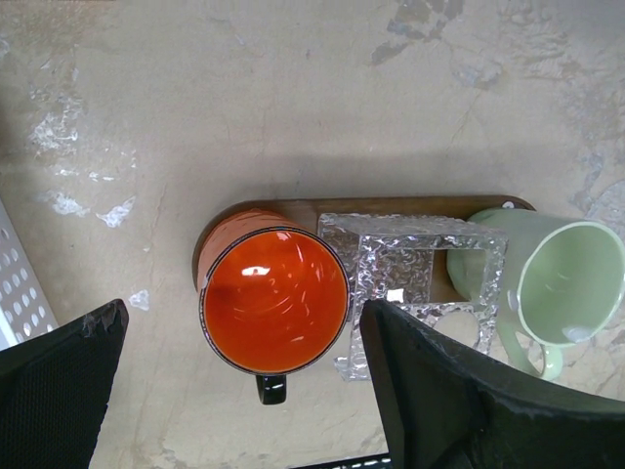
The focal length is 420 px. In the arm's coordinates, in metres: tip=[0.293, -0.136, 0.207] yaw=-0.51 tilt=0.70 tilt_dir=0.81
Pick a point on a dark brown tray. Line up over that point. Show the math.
Dark brown tray: pixel (305, 207)
Spot straight below the gripper: (228, 262)
Offset right in the image ≈ 0.067 m
Offset up in the image ≈ 0.021 m
Image right, in the arm's axes = (cos(yaw), sin(yaw)) = (cos(-0.51), sin(-0.51)) = (0.873, -0.488)
Image up, in the arm's axes = (-sin(yaw), cos(yaw)) = (0.488, 0.873)
Move = offset right × image right + offset up × image up = 0.067 × (0.873, -0.488) + 0.021 × (0.488, 0.873) = (0.069, -0.014) m
Target = tip + move = (0.293, -0.136) + (0.069, -0.014) = (0.362, -0.150) m
Length of the move = √(0.069² + (-0.014)²) = 0.070 m
Lined up already (within 0.02 m)? 0.070 ≥ 0.02, so no
